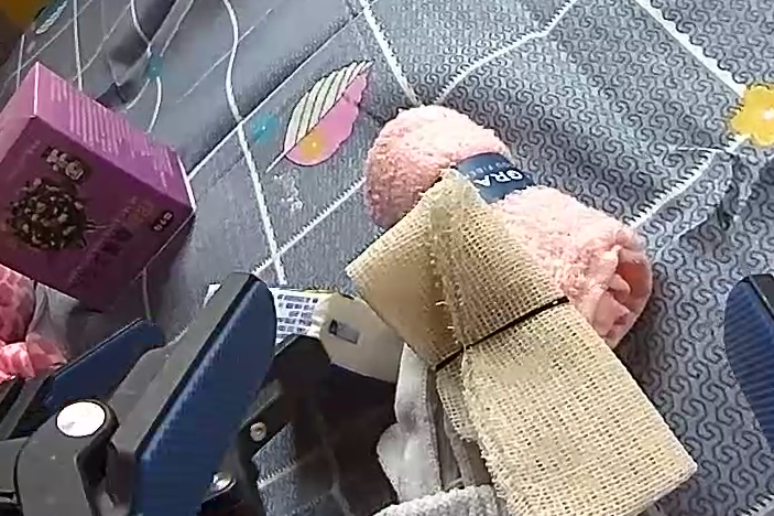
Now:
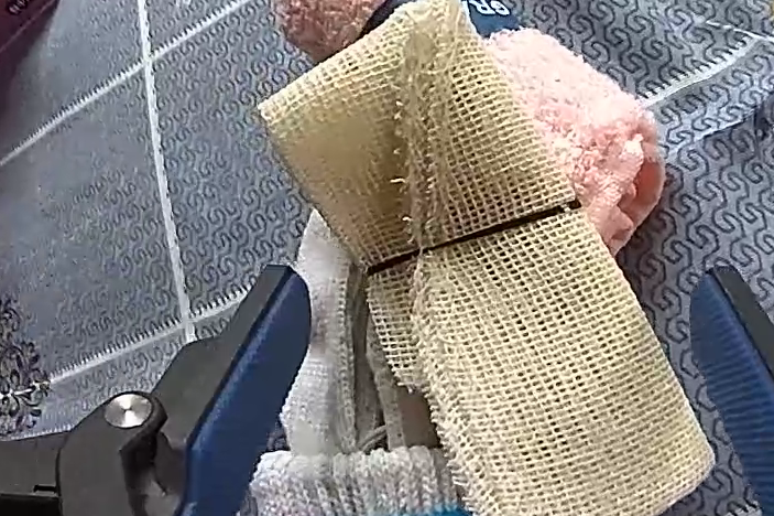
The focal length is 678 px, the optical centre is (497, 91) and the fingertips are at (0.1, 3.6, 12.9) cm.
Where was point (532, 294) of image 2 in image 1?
[537, 364]
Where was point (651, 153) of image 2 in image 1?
[631, 257]
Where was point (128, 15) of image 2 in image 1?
[254, 223]
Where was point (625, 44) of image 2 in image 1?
[619, 180]
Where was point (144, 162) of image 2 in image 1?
[281, 332]
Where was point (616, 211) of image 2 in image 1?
[610, 303]
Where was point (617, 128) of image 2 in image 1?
[595, 244]
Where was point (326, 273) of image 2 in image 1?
[414, 378]
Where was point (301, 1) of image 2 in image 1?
[378, 195]
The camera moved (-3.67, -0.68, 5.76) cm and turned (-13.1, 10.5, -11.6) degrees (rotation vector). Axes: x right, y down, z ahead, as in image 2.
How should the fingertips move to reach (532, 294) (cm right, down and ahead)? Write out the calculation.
Same point in image 1: (537, 364)
Lens distortion: large, but it mostly cancels out here
With the camera's turn undone = (537, 364) rotated by (13.1, -10.5, 11.6) degrees = (376, 189)
Shift in x = 376 - 532 = -156 px
Pixels from centre = 376 - 497 = -121 px
Depth = (focal length * move right - pixels from centre * move ahead) / shift = (678 * (-3.67) - (-121) * 5.76) / (-156) = (-2488.26 - (-696.96)) / (-156) = -1791.3 / (-156) = 11.5 cm
Right of the camera ~ 0.6 cm
Down from the camera ~ 3.6 cm
From the fingertips = (right, down, depth) - fingertips = (0.6, 3.6, 11.5) - (0.1, 3.6, 12.9) = (0.5, 0.0, -1.4) cm
Between the fingers? yes
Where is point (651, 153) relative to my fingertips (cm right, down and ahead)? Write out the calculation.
Same point in image 1: (631, 257)
Lens distortion: small
With the camera's turn undone = (631, 257) rotated by (13.1, -10.5, 11.6) degrees = (484, 108)
Shift in x = 484 - 651 = -167 px
Pixels from centre = 484 - 497 = -13 px
Depth = (focal length * move right - pixels from centre * move ahead) / shift = (678 * (-3.67) - (-13) * 5.76) / (-167) = (-2488.26 - (-74.88)) / (-167) = -2413.38 / (-167) = 14.5 cm
Right of the camera = (x - centre x) * depth / focal length = (651 - 497) * 14.5 / 678 = 3.3 cm
Down from the camera = (y - centre y) * depth / focal length = (153 - 91) * 14.5 / 678 = 1.3 cm
From the fingertips = (right, down, depth) - fingertips = (3.3, 1.3, 14.5) - (0.1, 3.6, 12.9) = (3.2, -2.3, 1.6) cm
Between the fingers? no
